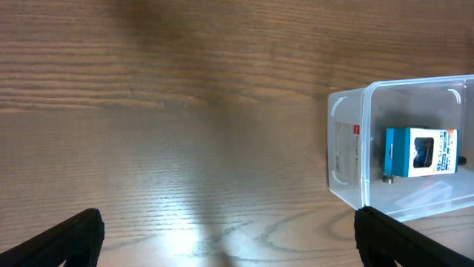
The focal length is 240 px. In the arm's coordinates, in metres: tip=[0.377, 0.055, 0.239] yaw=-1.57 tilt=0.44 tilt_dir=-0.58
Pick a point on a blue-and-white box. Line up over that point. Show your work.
Blue-and-white box: at (418, 151)
Spot straight below the gripper: (193, 141)
Error right in the image ≈ 0.341 m
Error up in the image ≈ -0.017 m
Image right, in the arm's axes = (cos(yaw), sin(yaw)) = (cos(-1.57), sin(-1.57)) = (0.001, -1.000)
Image up, in the arm's axes = (-sin(yaw), cos(yaw)) = (1.000, 0.001)
Move = error right * image right + error up * image up = 0.341 * (0.001, -1.000) + (-0.017) * (1.000, 0.001) = (-0.017, -0.341) m
Goal = tip + move = (0.377, 0.055) + (-0.017, -0.341) = (0.360, -0.286) m
Length of the move = sqrt((-0.017)^2 + (-0.341)^2) = 0.341 m
Lined up already (within 0.02 m)? 0.341 >= 0.02, so no
